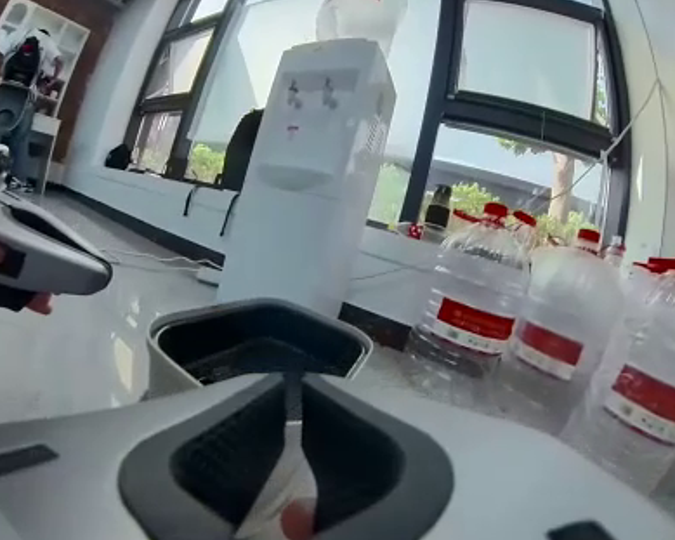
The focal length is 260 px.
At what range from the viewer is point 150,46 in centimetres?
160.9

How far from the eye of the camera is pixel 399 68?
112.6 centimetres

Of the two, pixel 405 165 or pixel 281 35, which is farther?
pixel 281 35

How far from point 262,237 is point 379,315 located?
18.82 inches

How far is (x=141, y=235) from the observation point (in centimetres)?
130.0

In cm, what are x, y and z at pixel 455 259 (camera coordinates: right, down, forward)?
(29.2, -2.3, 63.5)

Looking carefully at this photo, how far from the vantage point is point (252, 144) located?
45.02 inches

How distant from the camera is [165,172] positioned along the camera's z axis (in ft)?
5.051

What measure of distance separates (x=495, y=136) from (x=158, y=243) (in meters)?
1.801

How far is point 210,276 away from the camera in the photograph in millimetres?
910

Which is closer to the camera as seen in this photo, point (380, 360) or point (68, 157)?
point (380, 360)

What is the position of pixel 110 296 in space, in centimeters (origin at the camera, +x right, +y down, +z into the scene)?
(-62.5, 8.5, 56.6)

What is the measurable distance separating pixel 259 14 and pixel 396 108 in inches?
57.41

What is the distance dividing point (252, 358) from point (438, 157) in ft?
3.866

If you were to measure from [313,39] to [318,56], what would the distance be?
3.700ft

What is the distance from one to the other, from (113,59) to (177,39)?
777 mm

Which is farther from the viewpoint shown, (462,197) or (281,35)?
(281,35)

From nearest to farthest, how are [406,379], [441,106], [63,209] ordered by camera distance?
[406,379] → [441,106] → [63,209]

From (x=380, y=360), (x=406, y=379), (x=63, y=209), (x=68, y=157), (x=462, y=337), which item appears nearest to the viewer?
(x=462, y=337)

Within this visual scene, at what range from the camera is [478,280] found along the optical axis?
604 millimetres

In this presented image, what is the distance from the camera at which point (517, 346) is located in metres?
0.613

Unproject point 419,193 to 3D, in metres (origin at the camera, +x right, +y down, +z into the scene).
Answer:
(0.351, -0.318, 1.078)

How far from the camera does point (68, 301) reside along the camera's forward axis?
0.453 m
